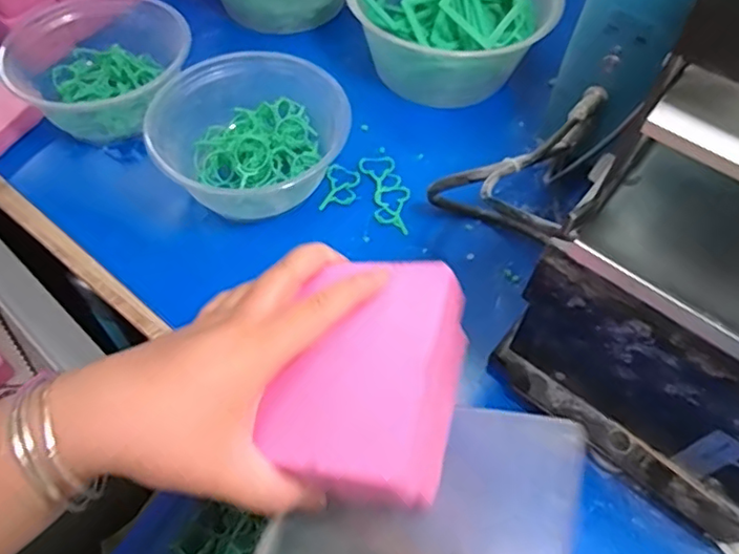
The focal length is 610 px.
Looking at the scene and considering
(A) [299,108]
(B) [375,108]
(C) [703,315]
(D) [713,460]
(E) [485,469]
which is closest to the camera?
(C) [703,315]

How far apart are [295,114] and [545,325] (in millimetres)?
238

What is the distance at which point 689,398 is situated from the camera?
0.934 ft

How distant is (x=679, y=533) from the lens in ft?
1.100

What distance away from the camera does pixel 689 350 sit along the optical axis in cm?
26.6

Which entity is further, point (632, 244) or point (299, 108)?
point (299, 108)

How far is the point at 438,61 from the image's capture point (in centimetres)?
45.8

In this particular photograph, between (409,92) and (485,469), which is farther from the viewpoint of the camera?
(409,92)

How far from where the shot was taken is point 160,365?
0.898 ft

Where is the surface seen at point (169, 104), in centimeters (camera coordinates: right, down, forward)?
(-14.2, -12.3, 41.8)

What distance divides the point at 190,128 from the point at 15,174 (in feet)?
0.469

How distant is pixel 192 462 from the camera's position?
0.265 metres

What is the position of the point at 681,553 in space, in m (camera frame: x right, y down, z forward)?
(0.156, 0.136, 0.331)

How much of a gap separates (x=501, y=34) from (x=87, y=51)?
1.091ft

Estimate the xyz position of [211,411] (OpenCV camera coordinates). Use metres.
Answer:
(-0.068, 0.056, 0.266)

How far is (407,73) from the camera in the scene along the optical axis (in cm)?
47.2

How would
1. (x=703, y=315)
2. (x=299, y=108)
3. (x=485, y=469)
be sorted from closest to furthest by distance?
(x=703, y=315), (x=485, y=469), (x=299, y=108)

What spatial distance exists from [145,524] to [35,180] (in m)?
0.265

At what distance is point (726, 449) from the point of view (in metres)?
0.301

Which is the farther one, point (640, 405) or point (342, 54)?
point (342, 54)

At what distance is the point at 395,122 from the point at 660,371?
286 millimetres

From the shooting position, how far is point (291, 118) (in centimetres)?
44.6

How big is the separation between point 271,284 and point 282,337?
0.033 metres
